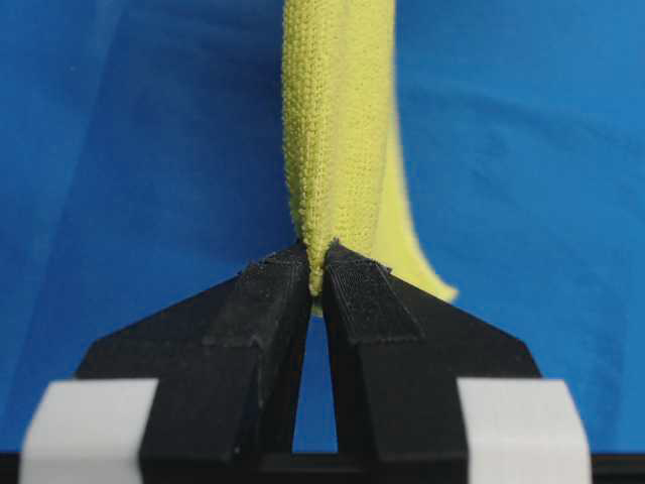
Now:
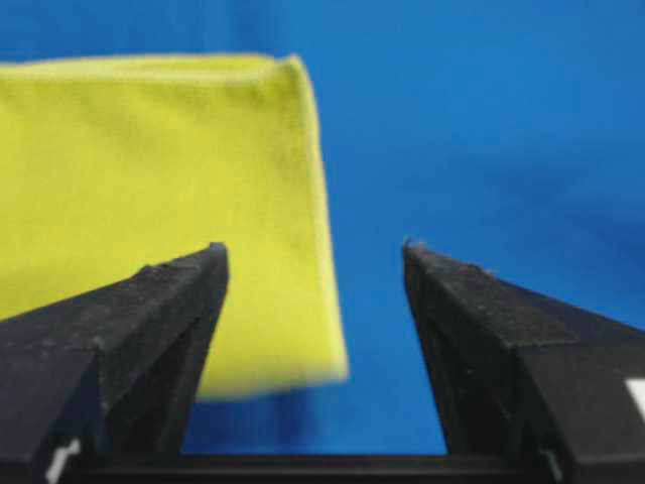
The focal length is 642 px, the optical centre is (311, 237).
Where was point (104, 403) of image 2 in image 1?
on the gripper
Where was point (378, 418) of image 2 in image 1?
out of view
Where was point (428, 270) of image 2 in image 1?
on the gripper
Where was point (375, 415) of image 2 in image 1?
out of view
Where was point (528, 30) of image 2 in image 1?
out of view
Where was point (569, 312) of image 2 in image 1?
on the gripper
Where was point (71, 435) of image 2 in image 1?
on the gripper
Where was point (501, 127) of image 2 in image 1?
out of view
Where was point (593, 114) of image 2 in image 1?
out of view
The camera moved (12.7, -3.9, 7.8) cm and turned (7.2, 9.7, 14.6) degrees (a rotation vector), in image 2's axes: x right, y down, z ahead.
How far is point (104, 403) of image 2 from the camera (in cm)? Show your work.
In image 1: it moves with the camera, so can't triangulate
Depth by eye ≈ 9.1 cm
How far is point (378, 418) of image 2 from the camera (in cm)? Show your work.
In image 1: out of view, so can't triangulate
Depth by eye ≈ 20.6 cm
